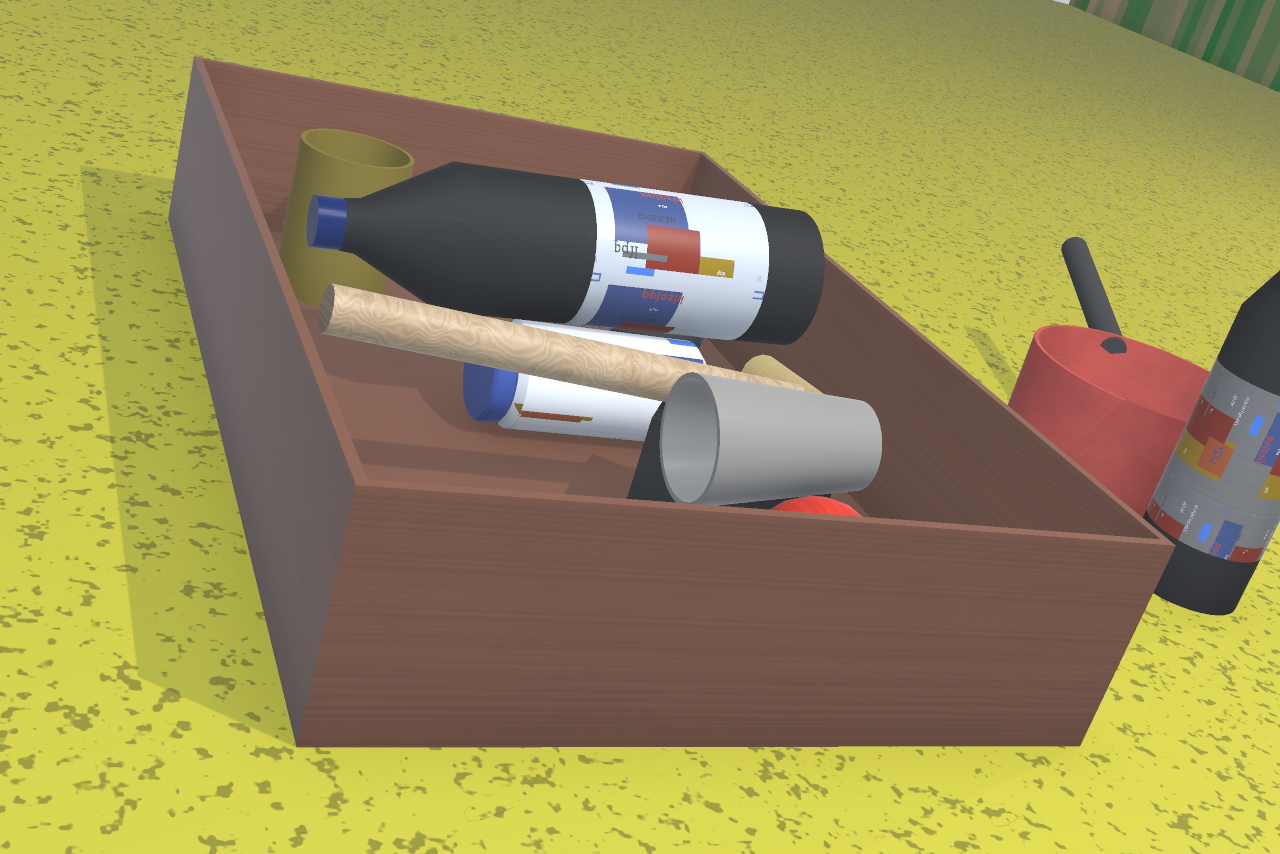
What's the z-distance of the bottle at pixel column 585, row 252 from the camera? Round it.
87 centimetres
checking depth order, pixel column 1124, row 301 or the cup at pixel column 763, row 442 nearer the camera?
The cup at pixel column 763, row 442
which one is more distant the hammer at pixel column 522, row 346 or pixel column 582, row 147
Pixel column 582, row 147
